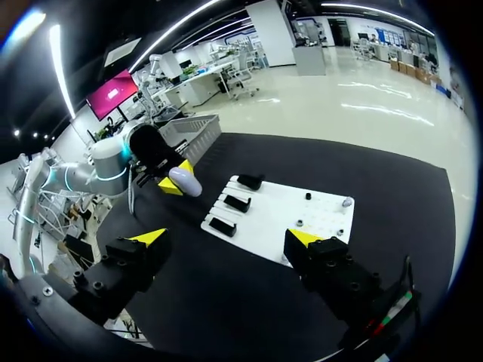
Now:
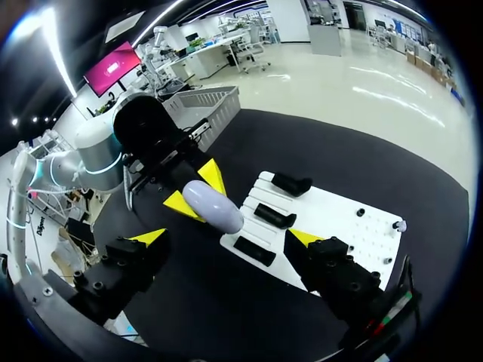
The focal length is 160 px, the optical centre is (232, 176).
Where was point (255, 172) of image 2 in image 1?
[227, 177]
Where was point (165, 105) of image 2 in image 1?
[161, 131]
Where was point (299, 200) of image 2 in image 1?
[259, 192]
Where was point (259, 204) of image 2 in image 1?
[227, 196]
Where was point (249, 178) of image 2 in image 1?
[222, 181]
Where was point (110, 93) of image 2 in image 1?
[109, 118]
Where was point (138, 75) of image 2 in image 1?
[134, 101]
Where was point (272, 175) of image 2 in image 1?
[237, 177]
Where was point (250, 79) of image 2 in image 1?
[240, 105]
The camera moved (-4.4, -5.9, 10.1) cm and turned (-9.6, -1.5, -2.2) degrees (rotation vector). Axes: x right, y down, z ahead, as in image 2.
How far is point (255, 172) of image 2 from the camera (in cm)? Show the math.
In image 1: (227, 177)
Lens distortion: small
With the camera's turn undone = (227, 177) rotated by (9.6, 1.5, 2.2) degrees = (232, 150)
Parallax in x = 232 - 255 = -23 px
Pixels from centre = 232 - 232 = 0 px
Depth = (focal length * move right - pixels from centre * move ahead) / parallax = (160 * (-4.4) - 0 * 10.1) / (-23) = (-704 - 0) / (-23) = -704 / (-23) = 30.6 cm
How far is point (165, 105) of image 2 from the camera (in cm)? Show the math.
In image 1: (161, 131)
Lens distortion: too large to triangulate
Depth by eye ≈ 57.2 cm
